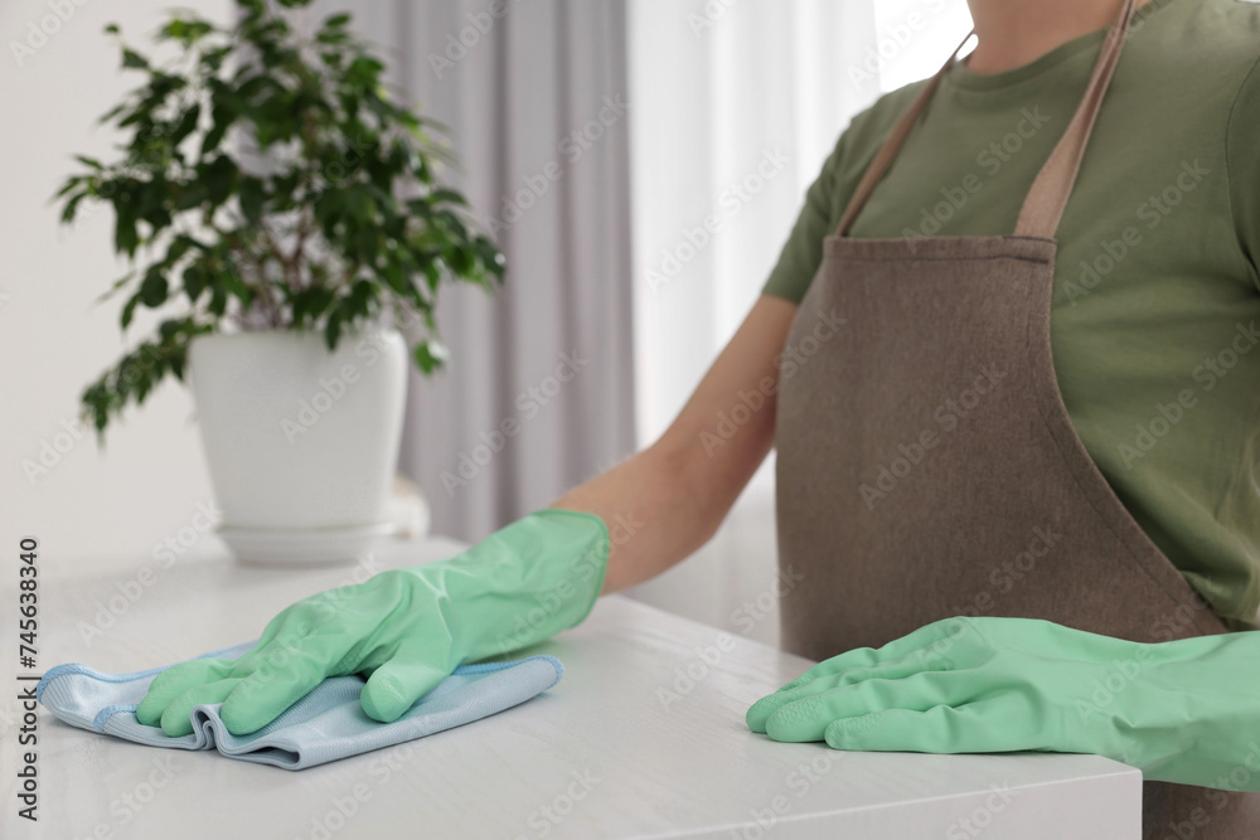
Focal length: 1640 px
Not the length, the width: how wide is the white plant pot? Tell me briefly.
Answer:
Close to 6.6 in.
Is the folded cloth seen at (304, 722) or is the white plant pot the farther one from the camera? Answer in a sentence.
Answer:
The more distant is the white plant pot.
